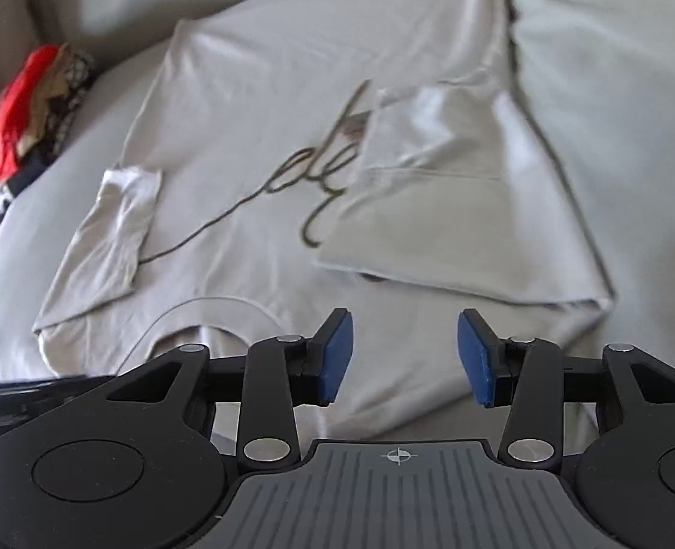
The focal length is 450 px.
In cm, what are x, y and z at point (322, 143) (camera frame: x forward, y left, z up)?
(34.9, 1.4, 10.5)

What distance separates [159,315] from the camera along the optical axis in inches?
12.85

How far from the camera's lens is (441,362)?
0.720ft

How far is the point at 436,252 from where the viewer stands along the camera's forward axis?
249mm

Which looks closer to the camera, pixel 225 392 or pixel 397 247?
pixel 225 392

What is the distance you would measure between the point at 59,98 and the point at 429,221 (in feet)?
2.181

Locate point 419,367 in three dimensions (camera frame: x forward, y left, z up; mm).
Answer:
(222, -41, -48)

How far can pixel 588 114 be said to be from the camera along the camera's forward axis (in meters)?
0.223

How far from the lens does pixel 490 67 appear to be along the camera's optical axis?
314 mm

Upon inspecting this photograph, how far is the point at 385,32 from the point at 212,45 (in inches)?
10.80

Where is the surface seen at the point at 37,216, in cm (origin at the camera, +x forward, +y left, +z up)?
(56.6, 46.2, 7.2)

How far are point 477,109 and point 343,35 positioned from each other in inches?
8.27

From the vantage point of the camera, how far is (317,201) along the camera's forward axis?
1.033ft

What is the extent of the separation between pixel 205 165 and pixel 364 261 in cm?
21.3

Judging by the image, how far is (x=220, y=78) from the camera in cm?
48.9

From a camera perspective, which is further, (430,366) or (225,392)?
(430,366)

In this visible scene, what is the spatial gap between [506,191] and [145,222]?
0.314 m

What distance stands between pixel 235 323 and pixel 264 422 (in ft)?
0.739

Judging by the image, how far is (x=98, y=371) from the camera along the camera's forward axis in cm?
32.9

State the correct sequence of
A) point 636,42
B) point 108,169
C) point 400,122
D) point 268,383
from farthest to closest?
point 108,169 > point 400,122 > point 636,42 > point 268,383

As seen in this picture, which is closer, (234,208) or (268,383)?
(268,383)

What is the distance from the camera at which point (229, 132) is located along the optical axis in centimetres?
41.7

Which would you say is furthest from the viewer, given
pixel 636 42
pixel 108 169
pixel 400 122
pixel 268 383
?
pixel 108 169
